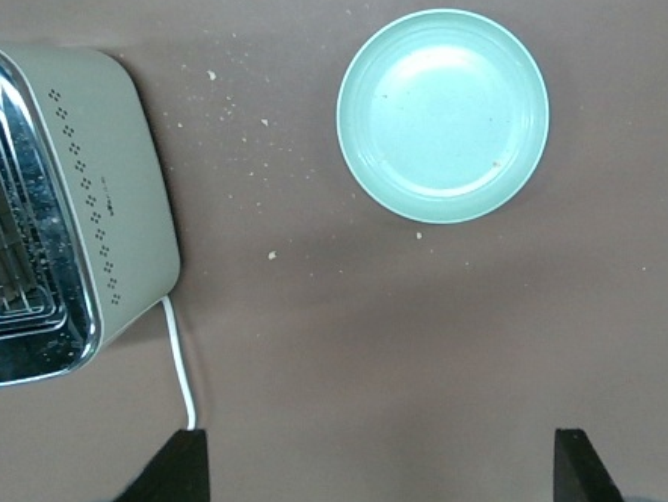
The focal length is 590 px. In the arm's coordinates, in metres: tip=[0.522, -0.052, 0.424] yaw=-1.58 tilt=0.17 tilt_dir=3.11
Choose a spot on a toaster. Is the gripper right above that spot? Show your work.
Toaster: pixel (55, 242)
Spot straight below the gripper: (410, 171)
Gap right in the picture ≈ -0.244 m
Gap up in the picture ≈ -0.013 m
Picture right, in the arm's axes = (cos(yaw), sin(yaw)) = (cos(-1.58), sin(-1.58)) = (-0.009, -1.000)
Picture up, in the arm's axes = (-sin(yaw), cos(yaw)) = (1.000, -0.009)
Move = gap right * picture right + gap up * picture up = -0.244 * (-0.009, -1.000) + (-0.013) * (1.000, -0.009) = (-0.011, 0.244) m
New position = tip + move = (0.522, -0.052) + (-0.011, 0.244) = (0.511, 0.192) m
Distance to move = sqrt((-0.011)^2 + 0.244^2) = 0.244 m
Lined up (within 0.02 m)? 0.244 >= 0.02, so no
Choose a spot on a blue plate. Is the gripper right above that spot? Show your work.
Blue plate: pixel (443, 108)
Spot straight below the gripper: (410, 171)
Gap right in the picture ≈ 0.033 m
Gap up in the picture ≈ 0.059 m
Picture right, in the arm's axes = (cos(yaw), sin(yaw)) = (cos(-1.58), sin(-1.58)) = (-0.009, -1.000)
Picture up, in the arm's axes = (-sin(yaw), cos(yaw)) = (1.000, -0.009)
Move = gap right * picture right + gap up * picture up = 0.033 * (-0.009, -1.000) + 0.059 * (1.000, -0.009) = (0.059, -0.034) m
New position = tip + move = (0.522, -0.052) + (0.059, -0.034) = (0.581, -0.086) m
Distance to move = sqrt(0.059^2 + (-0.034)^2) = 0.068 m
Lined up (within 0.02 m)? 0.068 >= 0.02, so no
